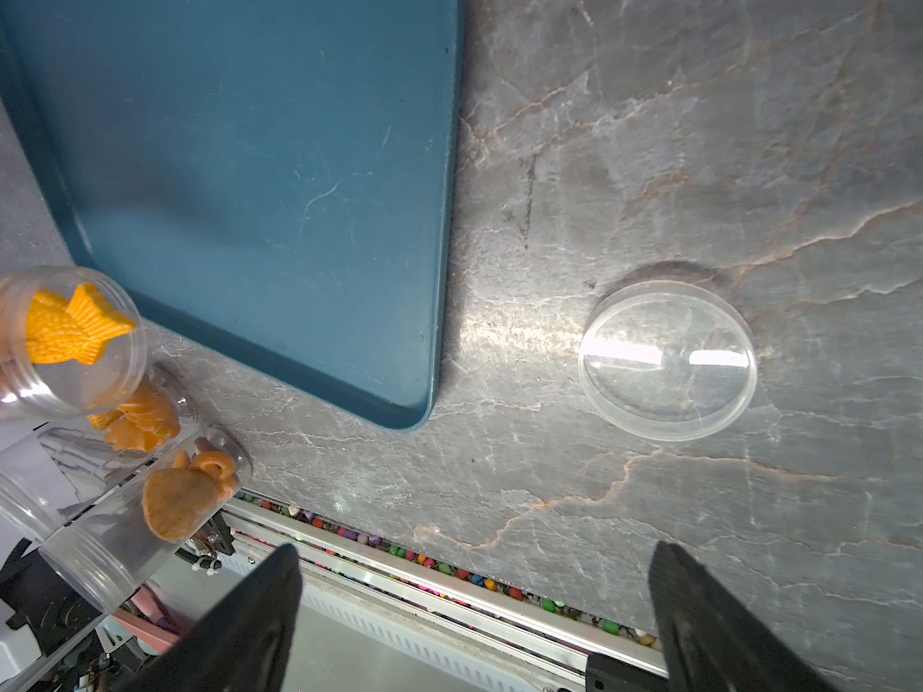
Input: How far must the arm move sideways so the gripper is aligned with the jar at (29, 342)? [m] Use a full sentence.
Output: Centering the tool tip on the jar at (29, 342) calls for a sideways translation of 0.203 m left.
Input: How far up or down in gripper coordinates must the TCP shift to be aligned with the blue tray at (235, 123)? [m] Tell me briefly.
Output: It's 0.087 m up in the gripper's frame.
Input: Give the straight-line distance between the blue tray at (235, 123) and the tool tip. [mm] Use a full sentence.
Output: The Euclidean distance from the gripper fingertips to the blue tray at (235, 123) is 220 mm.
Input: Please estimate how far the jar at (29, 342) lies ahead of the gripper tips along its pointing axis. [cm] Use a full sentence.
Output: For the fingertips to be even with the jar at (29, 342), the arm must advance 9.9 cm.
